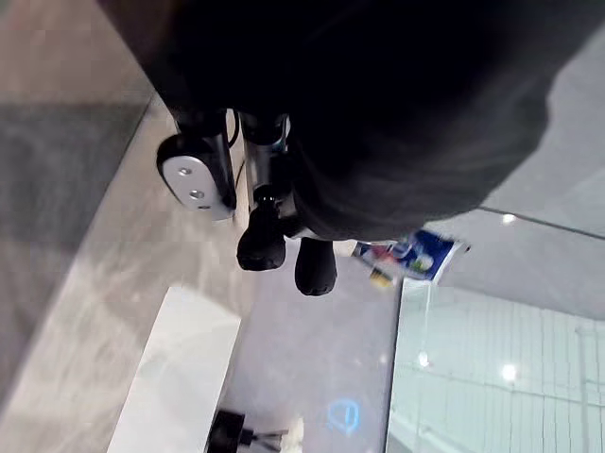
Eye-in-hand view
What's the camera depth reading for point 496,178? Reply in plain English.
As far as I can tell, point 496,178 is 6.4 centimetres from the camera.

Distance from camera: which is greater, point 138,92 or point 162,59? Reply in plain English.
Out of point 138,92 and point 162,59, the one further from the camera is point 138,92.

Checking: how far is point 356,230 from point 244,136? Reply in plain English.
The distance from point 356,230 to point 244,136 is 5.8 centimetres.

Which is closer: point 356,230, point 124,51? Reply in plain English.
Between point 356,230 and point 124,51, the one closer to the camera is point 356,230.

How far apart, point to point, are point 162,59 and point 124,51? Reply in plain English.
The estimated distance from point 124,51 to point 162,59 is 6.2 centimetres.

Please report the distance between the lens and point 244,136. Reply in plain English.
Point 244,136 is at a depth of 10.6 centimetres.

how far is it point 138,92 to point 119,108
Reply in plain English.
The direct distance between point 138,92 and point 119,108 works out to 1.3 centimetres.

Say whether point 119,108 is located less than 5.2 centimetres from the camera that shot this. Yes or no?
No

